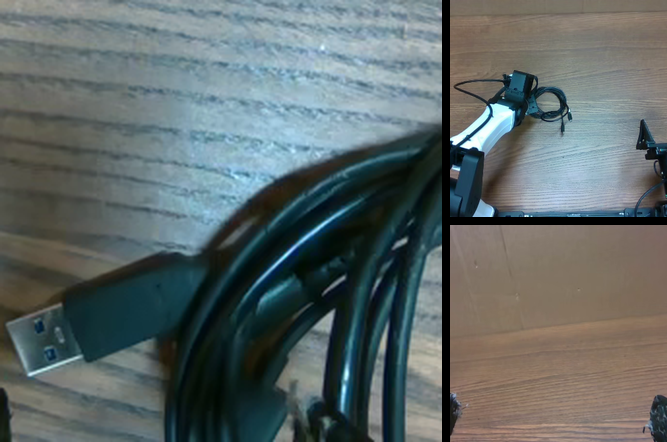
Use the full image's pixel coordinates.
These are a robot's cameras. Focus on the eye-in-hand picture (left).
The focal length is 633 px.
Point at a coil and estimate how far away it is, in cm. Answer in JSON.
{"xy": [438, 198], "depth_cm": 11.5}
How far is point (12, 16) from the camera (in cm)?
13.0
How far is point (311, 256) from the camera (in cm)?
12.3
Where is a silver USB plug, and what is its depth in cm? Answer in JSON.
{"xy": [92, 324], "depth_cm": 12.3}
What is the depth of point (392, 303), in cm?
11.8
